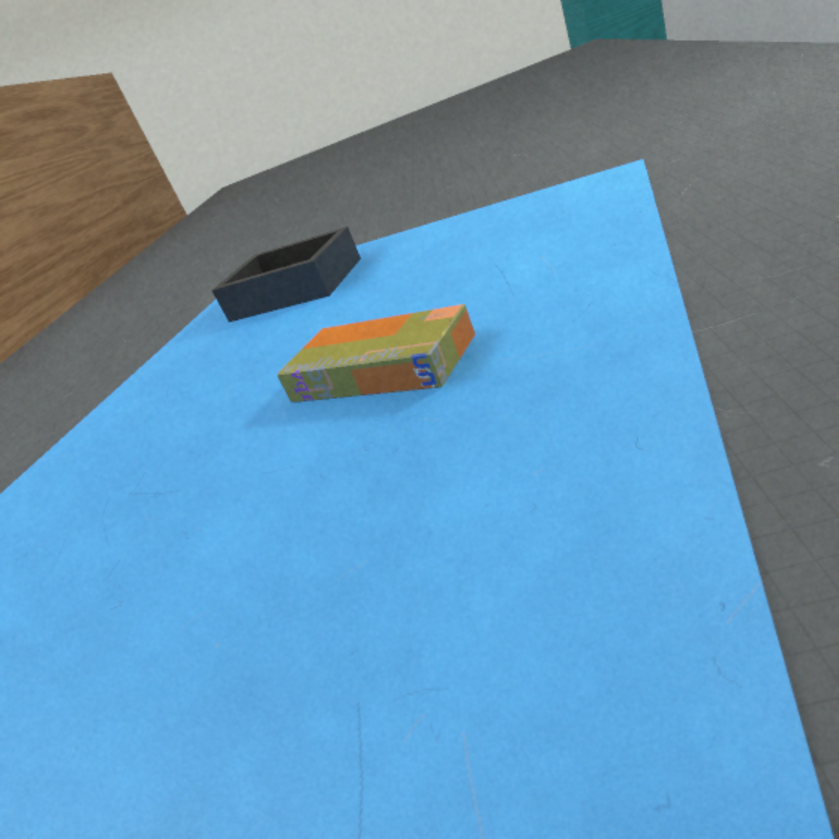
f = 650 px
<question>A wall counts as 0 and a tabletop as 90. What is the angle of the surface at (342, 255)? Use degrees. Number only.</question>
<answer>0</answer>
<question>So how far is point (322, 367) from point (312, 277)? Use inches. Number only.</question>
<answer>6.2</answer>
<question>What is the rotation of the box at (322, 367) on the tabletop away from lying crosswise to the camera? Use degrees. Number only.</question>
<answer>23</answer>
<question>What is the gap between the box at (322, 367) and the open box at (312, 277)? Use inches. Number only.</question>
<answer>4.1</answer>
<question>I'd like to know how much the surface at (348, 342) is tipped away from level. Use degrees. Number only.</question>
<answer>0</answer>
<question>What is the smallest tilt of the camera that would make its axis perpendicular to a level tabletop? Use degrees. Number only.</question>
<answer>61</answer>
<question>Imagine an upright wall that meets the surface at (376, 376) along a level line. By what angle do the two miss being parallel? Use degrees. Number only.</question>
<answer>0</answer>
